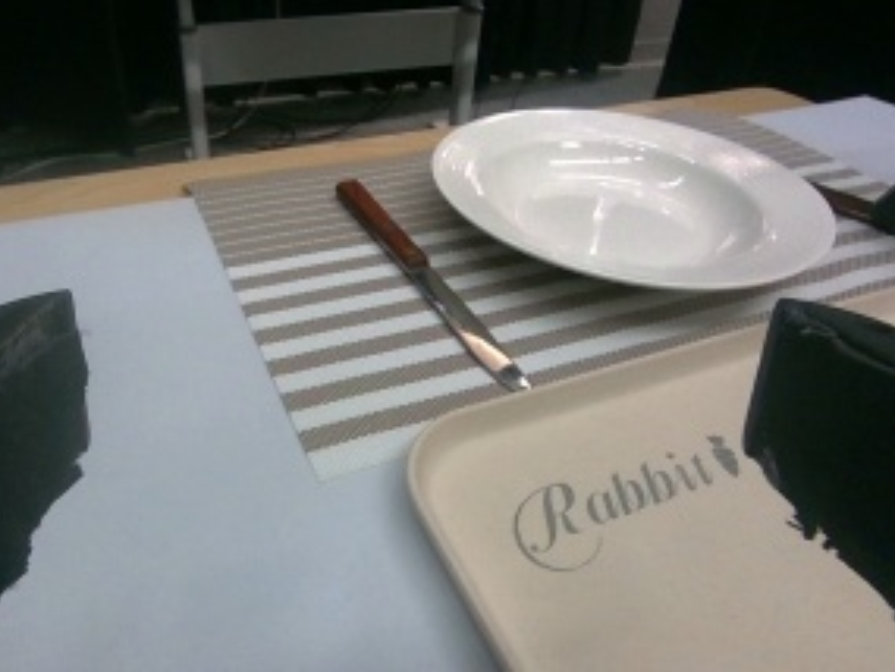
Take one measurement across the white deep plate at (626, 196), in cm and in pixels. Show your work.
Physical size ≈ 20.7 cm
Opposite edges: (434, 155), (829, 243)
Apparent size = sqrt((829 - 434)^2 + (243 - 155)^2) = 405 px
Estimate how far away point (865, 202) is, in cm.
43.0
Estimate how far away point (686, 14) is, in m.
1.435
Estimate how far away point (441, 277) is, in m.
0.353
